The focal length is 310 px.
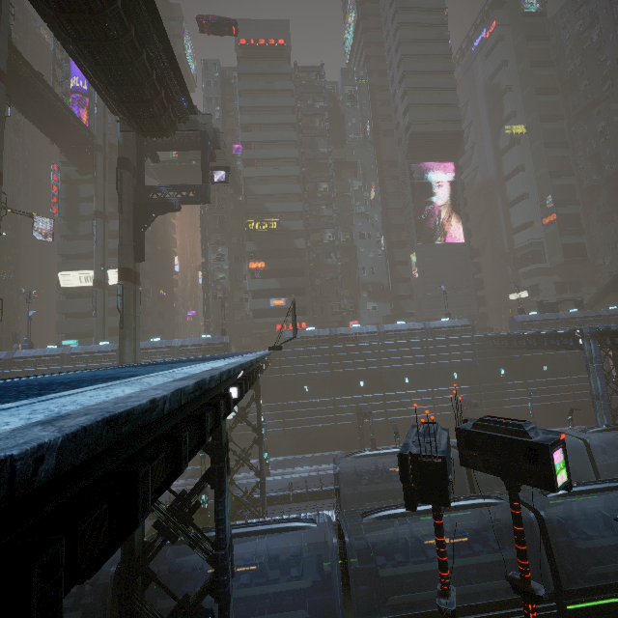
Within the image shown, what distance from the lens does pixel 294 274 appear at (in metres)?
47.6

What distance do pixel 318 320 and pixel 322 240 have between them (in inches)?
522

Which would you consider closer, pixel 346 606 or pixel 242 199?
pixel 346 606

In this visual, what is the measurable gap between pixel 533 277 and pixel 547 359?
3462cm

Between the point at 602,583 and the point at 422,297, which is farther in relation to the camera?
the point at 422,297

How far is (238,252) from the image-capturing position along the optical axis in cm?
5003

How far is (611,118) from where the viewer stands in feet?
204

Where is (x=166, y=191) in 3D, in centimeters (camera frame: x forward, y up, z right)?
(2578, 979, -1188)

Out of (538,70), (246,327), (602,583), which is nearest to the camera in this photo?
(602,583)

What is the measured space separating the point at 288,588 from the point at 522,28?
98034 mm

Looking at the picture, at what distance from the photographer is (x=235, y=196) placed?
51.1 meters

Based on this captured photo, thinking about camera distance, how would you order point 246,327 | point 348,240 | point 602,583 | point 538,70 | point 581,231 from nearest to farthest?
point 602,583 → point 246,327 → point 348,240 → point 581,231 → point 538,70

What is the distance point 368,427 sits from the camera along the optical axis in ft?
118

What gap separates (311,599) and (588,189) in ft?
304

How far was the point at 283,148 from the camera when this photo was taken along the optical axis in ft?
164

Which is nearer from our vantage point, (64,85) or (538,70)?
(64,85)

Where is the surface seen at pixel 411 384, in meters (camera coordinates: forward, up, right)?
(37.12, -9.11, 12.36)

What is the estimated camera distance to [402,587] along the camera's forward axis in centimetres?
1325

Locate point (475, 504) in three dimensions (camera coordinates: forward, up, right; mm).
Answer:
(13289, -8409, 7164)

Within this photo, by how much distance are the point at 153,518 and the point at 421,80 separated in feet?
223

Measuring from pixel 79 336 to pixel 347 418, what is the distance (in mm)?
41679

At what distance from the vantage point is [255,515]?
21.3 metres

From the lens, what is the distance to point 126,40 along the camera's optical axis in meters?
15.5
